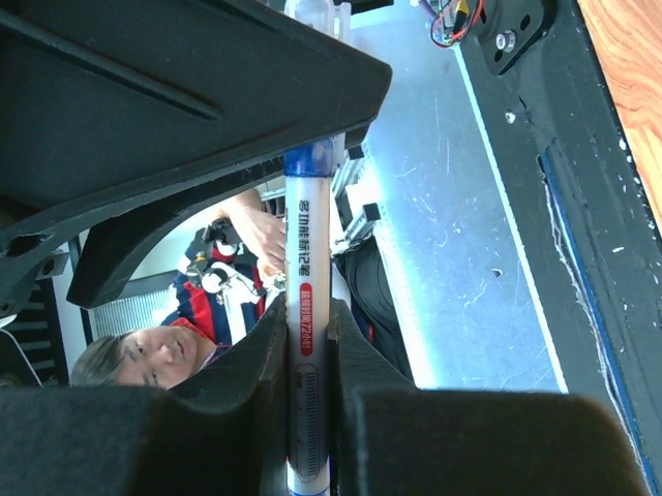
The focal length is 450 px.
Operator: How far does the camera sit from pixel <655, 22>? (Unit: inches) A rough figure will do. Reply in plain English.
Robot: Measured from the camera, pixel <655, 22> is 8 in away.
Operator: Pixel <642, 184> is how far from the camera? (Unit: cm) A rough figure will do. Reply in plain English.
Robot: Measured from the camera, pixel <642, 184> is 23 cm away.
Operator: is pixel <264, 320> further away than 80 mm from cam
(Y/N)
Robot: Y
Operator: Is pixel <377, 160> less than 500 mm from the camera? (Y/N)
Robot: N
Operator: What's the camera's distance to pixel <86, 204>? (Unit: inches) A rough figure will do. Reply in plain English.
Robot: From the lens, pixel <86, 204> is about 3 in away.
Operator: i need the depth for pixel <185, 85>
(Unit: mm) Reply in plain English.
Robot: The camera is separated from pixel <185, 85> by 88 mm.
